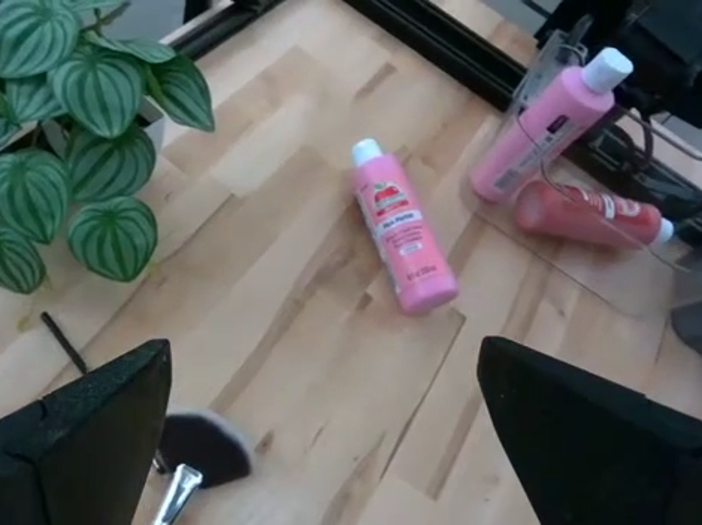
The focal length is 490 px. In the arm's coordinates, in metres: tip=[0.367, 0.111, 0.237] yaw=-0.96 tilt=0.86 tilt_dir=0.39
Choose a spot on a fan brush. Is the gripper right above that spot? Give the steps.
Fan brush: at (196, 454)
Where the gripper would land: (210, 466)
Error right in the picture ~ -0.009 m
Error up in the picture ~ 0.008 m
Picture right, in the arm's axes = (cos(yaw), sin(yaw)) = (cos(-0.96), sin(-0.96)) = (0.574, -0.819)
Picture up, in the arm's axes = (-sin(yaw), cos(yaw)) = (0.819, 0.574)
Move = error right * picture right + error up * picture up = -0.009 * (0.574, -0.819) + 0.008 * (0.819, 0.574) = (0.001, 0.012) m
Target = tip + move = (0.367, 0.111) + (0.001, 0.012) = (0.368, 0.123) m
Distance to move = sqrt(0.001**2 + 0.012**2) = 0.012 m
Lined up (within 0.02 m)? 0.012 < 0.02, so yes
